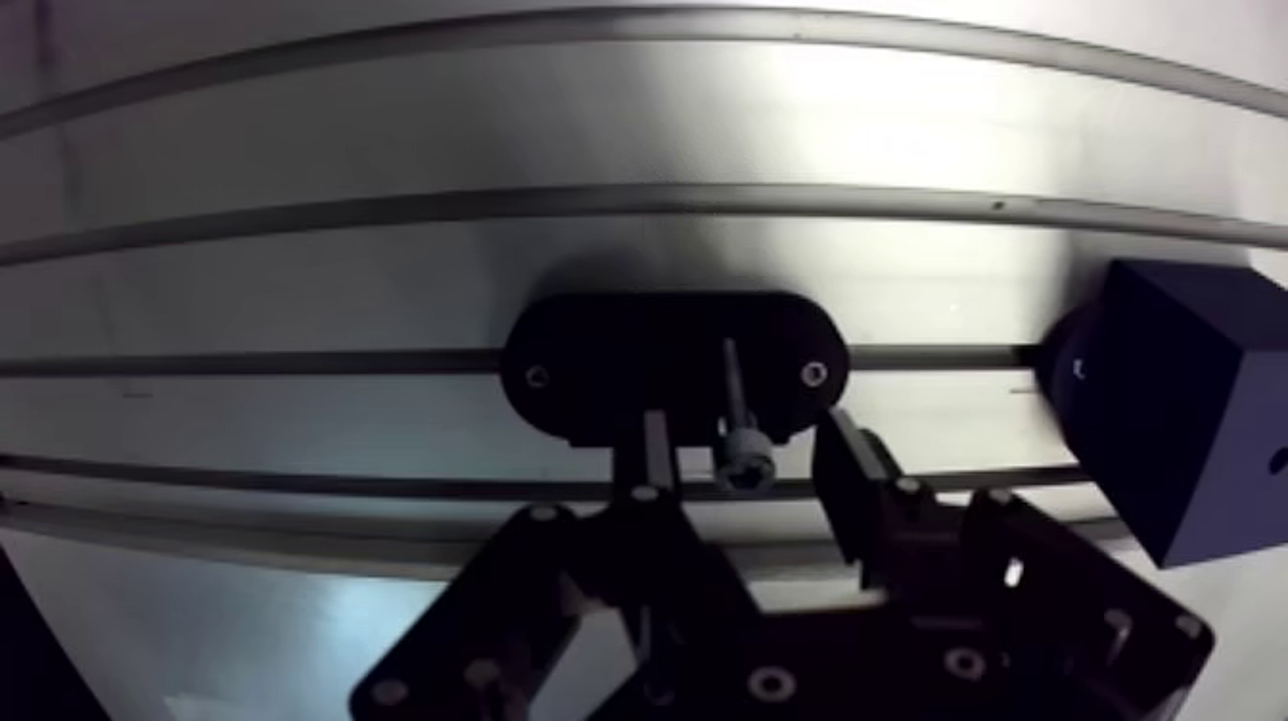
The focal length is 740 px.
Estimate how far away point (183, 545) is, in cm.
26.1
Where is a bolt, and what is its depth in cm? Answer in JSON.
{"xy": [742, 451], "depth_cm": 17.3}
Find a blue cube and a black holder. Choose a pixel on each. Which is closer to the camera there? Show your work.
Blue cube: pixel (1200, 413), depth ≈ 15.6 cm
Black holder: pixel (612, 365), depth ≈ 21.2 cm
Compare the depths: 15.6 < 21.2
Answer: blue cube
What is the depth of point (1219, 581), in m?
0.257
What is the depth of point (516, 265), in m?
0.213
